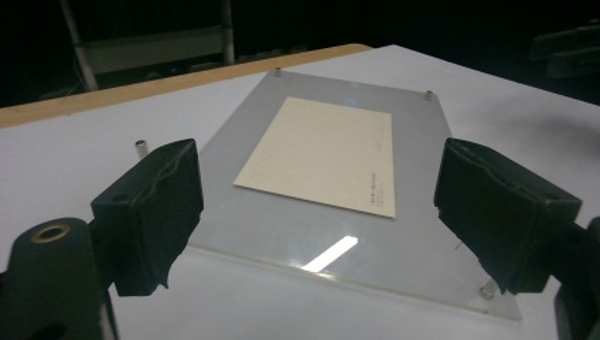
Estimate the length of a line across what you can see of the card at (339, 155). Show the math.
True size ≈ 13.3 cm
Opposite edges: (261, 140), (393, 166)
Size in pixels = sqrt((393 - 261)^2 + (166 - 140)^2) = 135 px
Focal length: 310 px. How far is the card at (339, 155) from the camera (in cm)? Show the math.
Depth = focal length * true size / size in pixels = 310 * 13.3 / 135 = 30.5 cm
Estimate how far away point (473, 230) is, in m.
0.09
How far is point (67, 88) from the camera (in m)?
1.40
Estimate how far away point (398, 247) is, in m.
0.22
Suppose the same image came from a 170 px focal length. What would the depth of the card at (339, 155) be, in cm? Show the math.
Depth = focal length * true size / size in pixels = 170 * 13.3 / 135 = 16.7 cm
